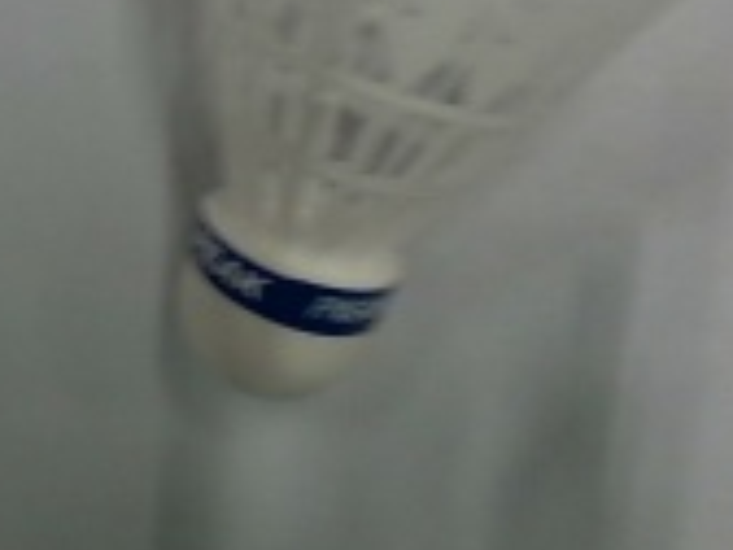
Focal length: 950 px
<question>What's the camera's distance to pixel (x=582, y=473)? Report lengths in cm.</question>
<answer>~14.0 cm</answer>
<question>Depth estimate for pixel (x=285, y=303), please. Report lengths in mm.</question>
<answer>~109 mm</answer>
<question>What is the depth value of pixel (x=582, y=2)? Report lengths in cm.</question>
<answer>~12.8 cm</answer>
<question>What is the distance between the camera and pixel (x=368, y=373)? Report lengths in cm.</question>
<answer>~13.6 cm</answer>
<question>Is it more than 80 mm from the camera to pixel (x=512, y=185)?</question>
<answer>yes</answer>
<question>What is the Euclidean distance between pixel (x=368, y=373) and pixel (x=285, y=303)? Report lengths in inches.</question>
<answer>~1.2 in</answer>
